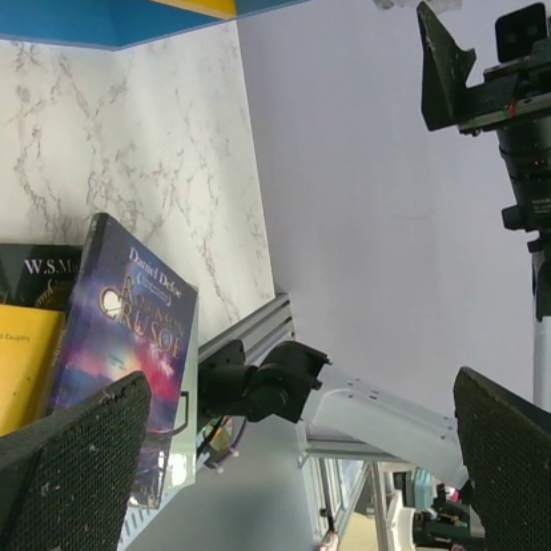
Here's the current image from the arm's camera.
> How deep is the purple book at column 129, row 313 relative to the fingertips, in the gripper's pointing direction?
approximately 19.6 cm
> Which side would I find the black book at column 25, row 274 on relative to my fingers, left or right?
left
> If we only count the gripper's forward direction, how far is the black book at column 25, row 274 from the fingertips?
approximately 18.8 cm
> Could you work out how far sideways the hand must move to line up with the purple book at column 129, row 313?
left by 14.5 cm
